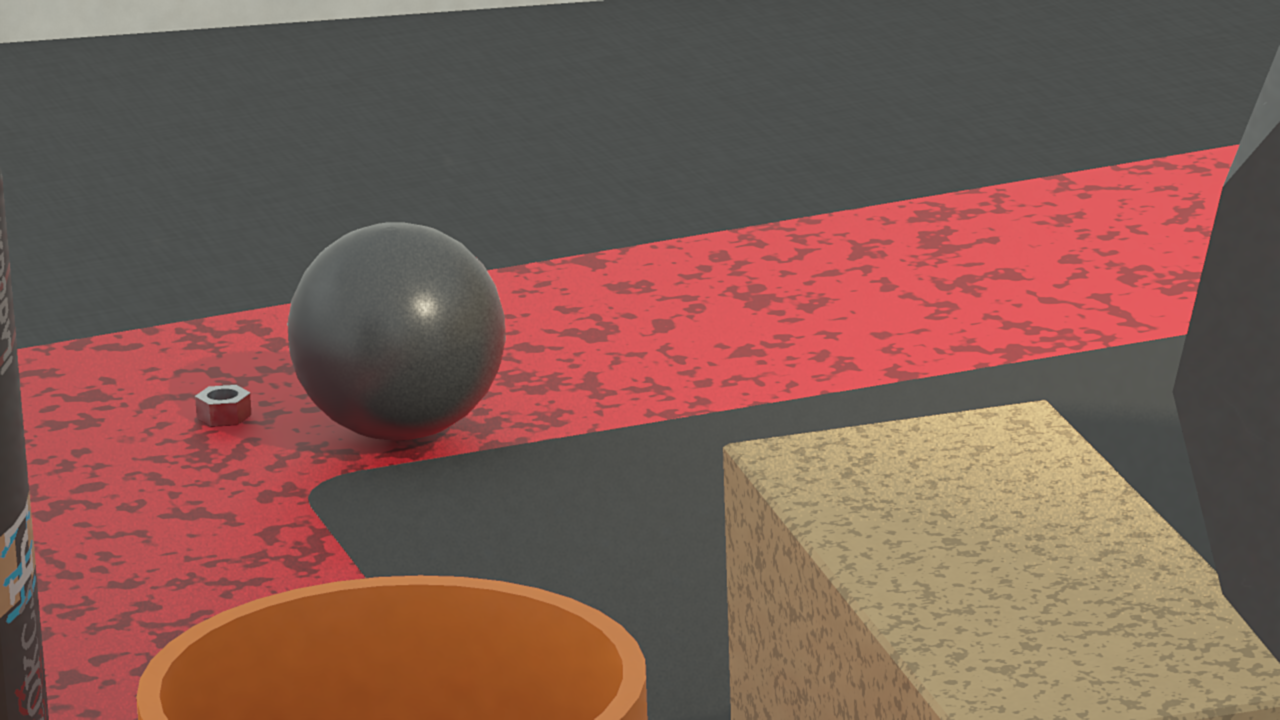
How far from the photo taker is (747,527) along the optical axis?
2.466 feet

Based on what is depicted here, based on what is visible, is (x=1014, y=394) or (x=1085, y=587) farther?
(x=1014, y=394)

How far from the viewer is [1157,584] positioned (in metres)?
0.703

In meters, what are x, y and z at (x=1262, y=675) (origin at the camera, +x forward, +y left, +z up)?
(0.672, -0.087, -0.044)

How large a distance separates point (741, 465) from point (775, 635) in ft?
0.091

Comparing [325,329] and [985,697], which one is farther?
[325,329]

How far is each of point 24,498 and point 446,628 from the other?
0.347 ft

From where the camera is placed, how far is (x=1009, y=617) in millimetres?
694

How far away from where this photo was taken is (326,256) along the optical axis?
0.946 m

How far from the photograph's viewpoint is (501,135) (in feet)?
12.586

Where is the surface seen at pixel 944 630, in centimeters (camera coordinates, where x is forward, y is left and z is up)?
(69.0, -4.4, -3.9)

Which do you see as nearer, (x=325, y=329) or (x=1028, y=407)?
(x=1028, y=407)

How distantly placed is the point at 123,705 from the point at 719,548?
0.122 m

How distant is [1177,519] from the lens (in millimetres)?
909

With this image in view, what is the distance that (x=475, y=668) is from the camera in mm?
671

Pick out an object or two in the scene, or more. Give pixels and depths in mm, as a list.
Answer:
- ball (396,331): 933 mm

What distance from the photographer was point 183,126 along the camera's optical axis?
388.5 cm

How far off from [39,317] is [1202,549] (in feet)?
8.680
